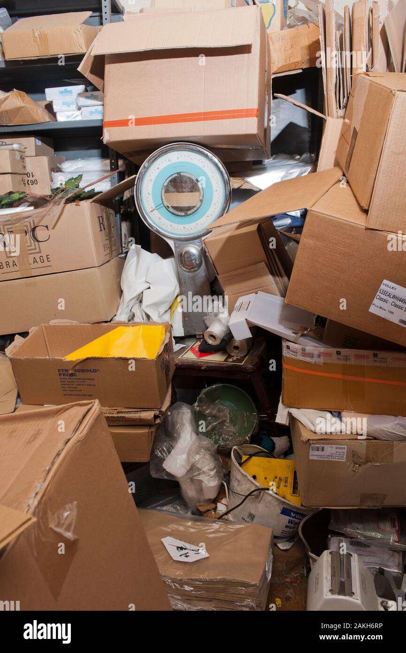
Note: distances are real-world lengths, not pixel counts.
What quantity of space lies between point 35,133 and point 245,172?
3.14ft

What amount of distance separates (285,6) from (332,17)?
620 mm

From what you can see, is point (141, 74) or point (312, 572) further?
point (141, 74)

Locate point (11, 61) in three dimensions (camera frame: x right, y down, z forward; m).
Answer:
(-0.79, -1.10, 1.82)

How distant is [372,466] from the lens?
1.25 meters

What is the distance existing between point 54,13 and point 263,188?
1.29 metres

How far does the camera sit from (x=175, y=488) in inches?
69.1

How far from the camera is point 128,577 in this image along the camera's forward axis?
697 millimetres

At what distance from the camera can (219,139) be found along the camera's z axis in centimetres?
151

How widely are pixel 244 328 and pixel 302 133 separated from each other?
1239mm

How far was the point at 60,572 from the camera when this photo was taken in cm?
55

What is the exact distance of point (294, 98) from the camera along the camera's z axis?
2.11m

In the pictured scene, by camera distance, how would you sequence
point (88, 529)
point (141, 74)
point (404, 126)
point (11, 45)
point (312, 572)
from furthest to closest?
point (11, 45) > point (141, 74) > point (312, 572) > point (404, 126) > point (88, 529)

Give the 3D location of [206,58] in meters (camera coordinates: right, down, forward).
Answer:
(0.01, -0.88, 1.45)

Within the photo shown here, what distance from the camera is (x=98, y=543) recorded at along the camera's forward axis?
63 centimetres

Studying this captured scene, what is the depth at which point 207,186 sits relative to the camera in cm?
153

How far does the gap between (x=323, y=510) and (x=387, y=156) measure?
1.13 m

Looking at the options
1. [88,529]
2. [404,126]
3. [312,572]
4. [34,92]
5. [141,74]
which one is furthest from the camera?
[34,92]

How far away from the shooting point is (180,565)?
129 centimetres

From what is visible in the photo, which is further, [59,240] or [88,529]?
[59,240]

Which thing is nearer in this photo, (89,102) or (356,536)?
(356,536)

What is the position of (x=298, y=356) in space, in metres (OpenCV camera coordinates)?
(0.28, 0.09, 1.29)

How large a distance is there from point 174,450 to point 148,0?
2079 mm
